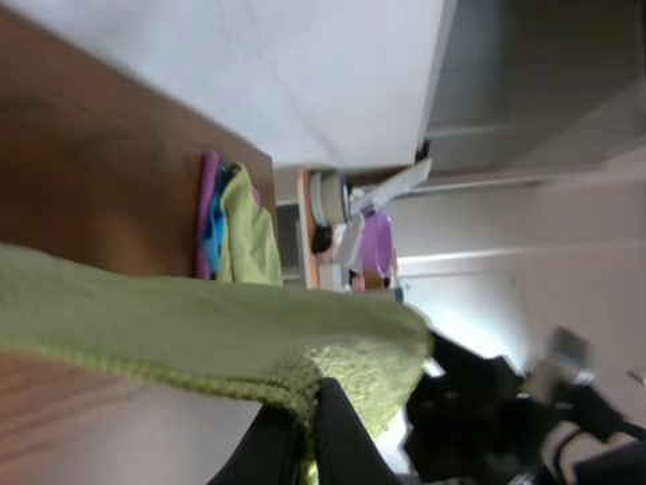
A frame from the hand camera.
I'm trying to figure out how much farther back pixel <530, 72> is than pixel <331, 456>. Any idea?
[A] 179 centimetres
[B] 281 centimetres
Answer:
[B] 281 centimetres
Of pixel <22, 117> and pixel <600, 70>, is the latter farther from the camera?
[A] Yes
[B] No
Answer:
[A] Yes
how far is pixel <529, 295> from pixel <530, 72> in real life
[A] 629 centimetres
[B] 152 centimetres
[C] 75 centimetres
[D] 309 centimetres
Answer:
[B] 152 centimetres
